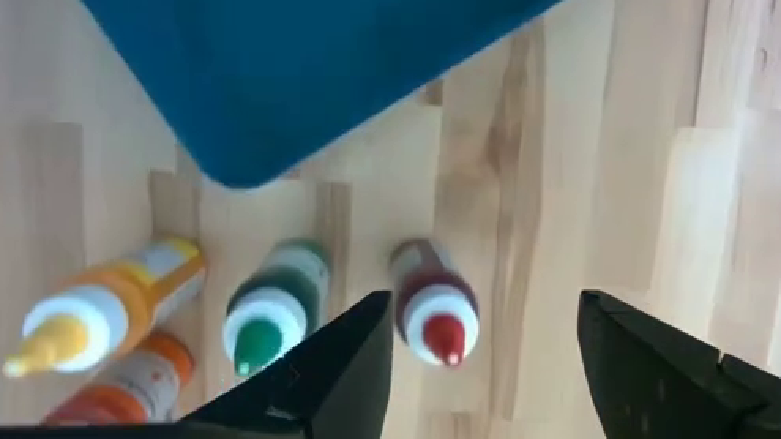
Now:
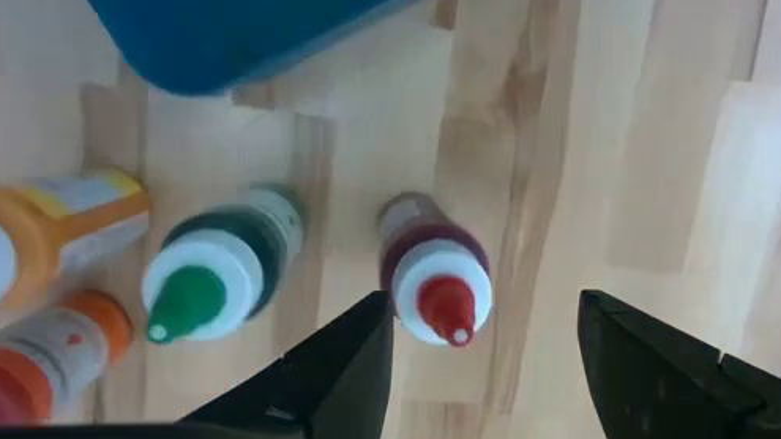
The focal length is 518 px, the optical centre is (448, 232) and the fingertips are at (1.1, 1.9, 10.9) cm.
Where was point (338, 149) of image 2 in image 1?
[353, 207]
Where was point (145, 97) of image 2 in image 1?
[200, 177]
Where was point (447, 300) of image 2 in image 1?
[443, 333]
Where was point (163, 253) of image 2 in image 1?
[233, 310]
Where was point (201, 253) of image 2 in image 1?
[262, 309]
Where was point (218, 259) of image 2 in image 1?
[274, 312]
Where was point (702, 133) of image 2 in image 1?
[657, 171]
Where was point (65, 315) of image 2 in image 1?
[147, 356]
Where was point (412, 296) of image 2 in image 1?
[417, 330]
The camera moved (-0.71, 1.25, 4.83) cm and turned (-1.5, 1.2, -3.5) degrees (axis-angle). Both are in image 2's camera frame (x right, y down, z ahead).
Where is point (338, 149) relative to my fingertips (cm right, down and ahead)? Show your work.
Same point in image 1: (353, 207)
Lens distortion: small
With the camera's turn undone = (353, 207) rotated by (1.5, -1.2, 3.5) degrees = (344, 187)
Disparity in y = 187 - 149 = 38 px
Pixels from centre = 187 - 232 = -45 px
Depth = (focal length * move down - pixels from centre * move ahead) / disparity = (518 * 1.25 - (-45) * 4.83) / 38 = (647.5 - (-217.35)) / 38 = 864.85 / 38 = 22.8 cm
Right of the camera = (x - centre x) * depth / focal length = (338 - 448) * 22.8 / 518 = -4.8 cm
Down from the camera = (y - centre y) * depth / focal length = (149 - 232) * 22.8 / 518 = -3.7 cm
From the fingertips = (right, down, depth) - fingertips = (-4.8, -3.7, 22.8) - (1.1, 1.9, 10.9) = (-5.9, -5.6, 11.9) cm
Is that point where the fingertips would close? no
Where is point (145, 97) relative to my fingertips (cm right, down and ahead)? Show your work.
Same point in image 1: (200, 177)
Lens distortion: small
With the camera's turn undone = (200, 177) rotated by (1.5, -1.2, 3.5) degrees = (190, 147)
Disparity in y = 147 - 97 = 50 px
Pixels from centre = 147 - 232 = -85 px
Depth = (focal length * move down - pixels from centre * move ahead) / disparity = (518 * 1.25 - (-85) * 4.83) / 50 = (647.5 - (-410.55)) / 50 = 1058.05 / 50 = 21.2 cm
Right of the camera = (x - centre x) * depth / focal length = (145 - 448) * 21.2 / 518 = -12.4 cm
Down from the camera = (y - centre y) * depth / focal length = (97 - 232) * 21.2 / 518 = -5.5 cm
From the fingertips = (right, down, depth) - fingertips = (-12.4, -5.5, 21.2) - (1.1, 1.9, 10.9) = (-13.5, -7.4, 10.3) cm
Is that point where the fingertips would close? no
